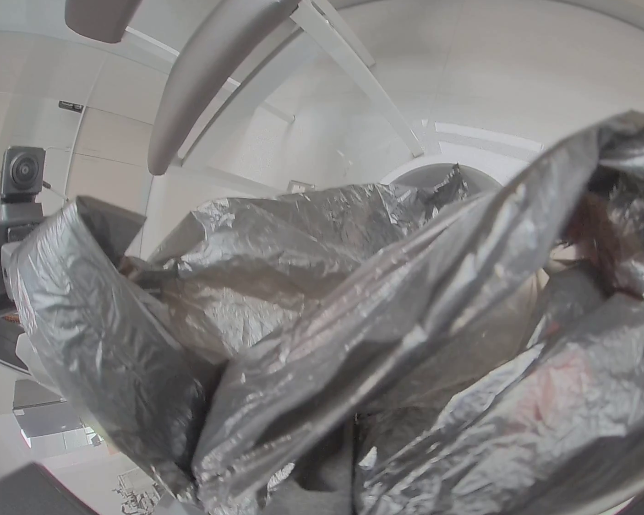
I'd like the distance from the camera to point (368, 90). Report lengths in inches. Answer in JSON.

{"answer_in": 12.7}

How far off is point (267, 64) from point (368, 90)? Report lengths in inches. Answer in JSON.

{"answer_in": 6.1}

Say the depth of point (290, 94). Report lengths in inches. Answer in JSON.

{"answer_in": 32.0}

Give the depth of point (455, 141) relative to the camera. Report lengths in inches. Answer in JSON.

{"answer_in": 18.1}

